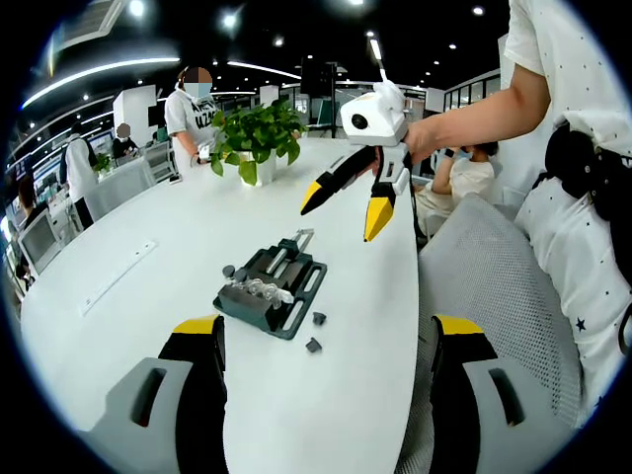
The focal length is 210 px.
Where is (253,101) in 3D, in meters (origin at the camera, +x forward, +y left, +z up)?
(4.844, 1.998, 3.617)

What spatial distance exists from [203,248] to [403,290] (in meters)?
0.404

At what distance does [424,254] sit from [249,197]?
0.527 metres

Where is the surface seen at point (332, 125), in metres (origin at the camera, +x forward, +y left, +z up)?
(1.810, -0.076, 0.982)

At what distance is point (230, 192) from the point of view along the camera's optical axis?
67.6cm

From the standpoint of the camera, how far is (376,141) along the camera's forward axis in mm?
252

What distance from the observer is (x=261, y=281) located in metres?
0.258

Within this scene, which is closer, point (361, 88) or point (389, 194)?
point (389, 194)

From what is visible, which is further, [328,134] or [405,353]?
[328,134]

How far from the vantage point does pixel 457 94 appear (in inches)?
157.19

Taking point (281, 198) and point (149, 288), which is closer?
point (149, 288)

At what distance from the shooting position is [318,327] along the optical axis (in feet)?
0.841

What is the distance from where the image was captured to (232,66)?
3.543m

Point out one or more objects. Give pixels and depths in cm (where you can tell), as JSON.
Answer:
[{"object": "grey mesh chair", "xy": [484, 268]}, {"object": "vise", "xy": [271, 290], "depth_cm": 24.8}]

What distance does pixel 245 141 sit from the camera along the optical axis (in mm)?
588

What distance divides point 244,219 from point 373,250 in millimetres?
324

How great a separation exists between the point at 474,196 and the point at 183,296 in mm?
518

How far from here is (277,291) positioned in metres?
0.250
